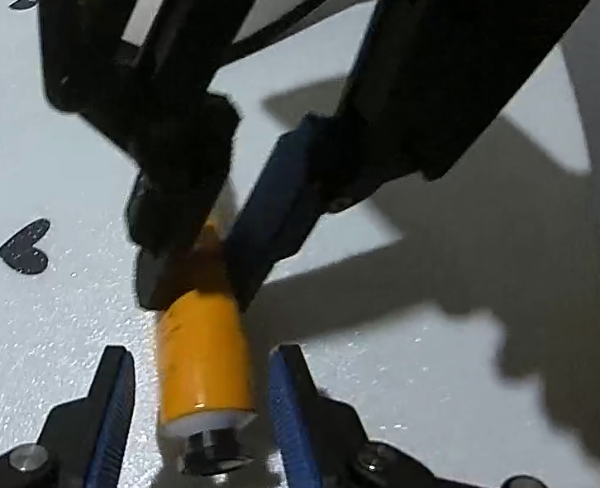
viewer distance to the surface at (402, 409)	5.6 inches
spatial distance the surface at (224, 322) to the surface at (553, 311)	4.4 inches
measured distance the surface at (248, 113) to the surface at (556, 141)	5.3 inches
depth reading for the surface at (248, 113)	8.2 inches
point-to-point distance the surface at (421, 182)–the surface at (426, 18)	4.0 inches
